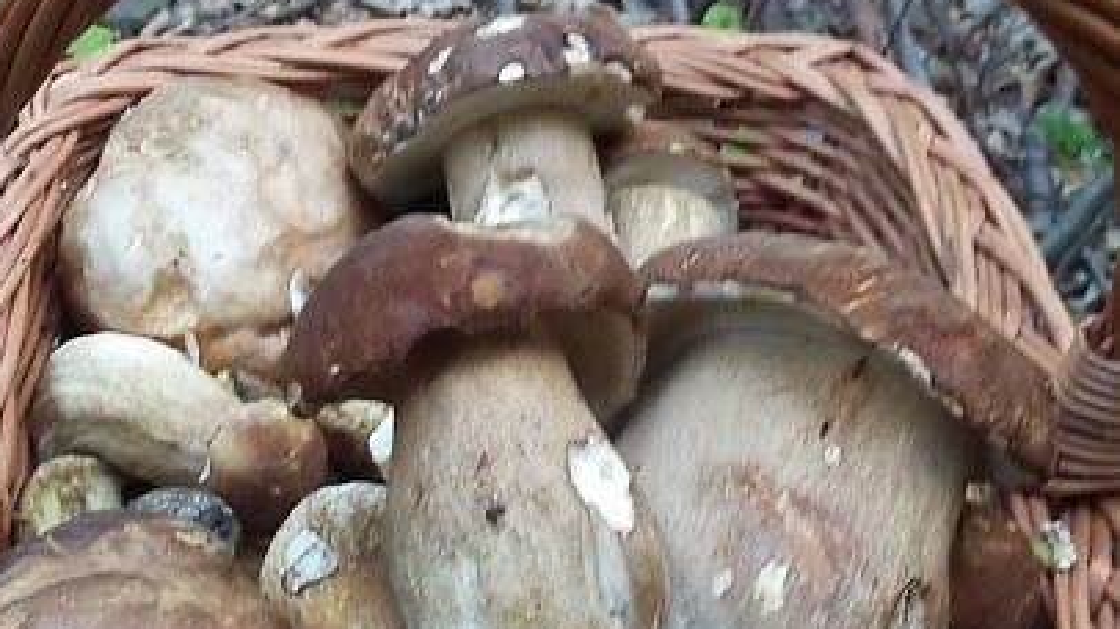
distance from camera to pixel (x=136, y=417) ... 28.6 in
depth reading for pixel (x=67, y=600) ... 25.3 in
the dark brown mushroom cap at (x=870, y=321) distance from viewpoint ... 24.1 in
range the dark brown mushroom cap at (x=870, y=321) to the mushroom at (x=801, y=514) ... 2.2 in
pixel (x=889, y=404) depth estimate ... 25.4 in
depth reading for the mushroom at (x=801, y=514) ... 25.2 in
